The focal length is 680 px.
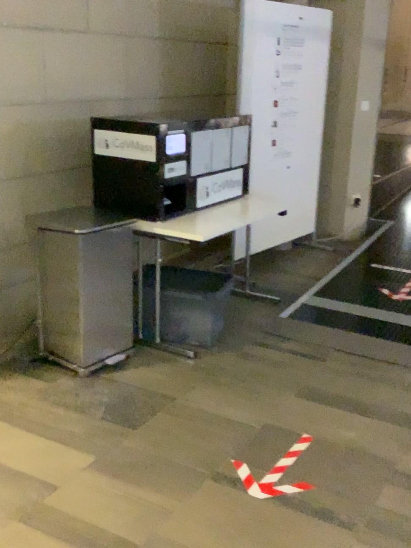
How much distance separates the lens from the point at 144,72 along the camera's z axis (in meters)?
4.76

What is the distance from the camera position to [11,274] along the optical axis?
3907 millimetres

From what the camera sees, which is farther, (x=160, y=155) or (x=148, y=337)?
(x=148, y=337)

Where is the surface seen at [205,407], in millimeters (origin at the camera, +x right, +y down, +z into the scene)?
(1, 624, 3189)

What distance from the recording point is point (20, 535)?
2309 millimetres

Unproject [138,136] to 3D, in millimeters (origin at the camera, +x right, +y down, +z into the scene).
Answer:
(-358, -736, 3682)

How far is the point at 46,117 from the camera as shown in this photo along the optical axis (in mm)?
3957

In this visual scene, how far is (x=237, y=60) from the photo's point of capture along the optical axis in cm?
484

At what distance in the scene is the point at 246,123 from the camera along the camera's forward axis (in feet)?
14.8

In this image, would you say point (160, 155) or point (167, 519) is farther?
point (160, 155)

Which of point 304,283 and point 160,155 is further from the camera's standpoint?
point 304,283

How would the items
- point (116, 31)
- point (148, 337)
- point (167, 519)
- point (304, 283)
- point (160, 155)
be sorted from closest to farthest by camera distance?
point (167, 519), point (160, 155), point (148, 337), point (116, 31), point (304, 283)

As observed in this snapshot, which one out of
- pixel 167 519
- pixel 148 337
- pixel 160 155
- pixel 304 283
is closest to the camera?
pixel 167 519

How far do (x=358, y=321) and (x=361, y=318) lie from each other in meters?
0.05

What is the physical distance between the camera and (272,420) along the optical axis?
3077 mm

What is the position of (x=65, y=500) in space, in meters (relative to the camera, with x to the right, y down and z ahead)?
(-0.51, 0.82, 2.49)

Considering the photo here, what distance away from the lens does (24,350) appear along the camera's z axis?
387 centimetres

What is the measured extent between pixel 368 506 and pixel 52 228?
1.95 meters

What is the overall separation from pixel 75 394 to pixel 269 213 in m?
2.22

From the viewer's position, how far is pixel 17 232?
154 inches

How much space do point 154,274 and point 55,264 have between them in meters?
0.70

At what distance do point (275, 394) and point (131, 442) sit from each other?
0.79 m

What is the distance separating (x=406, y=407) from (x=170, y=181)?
68.4 inches
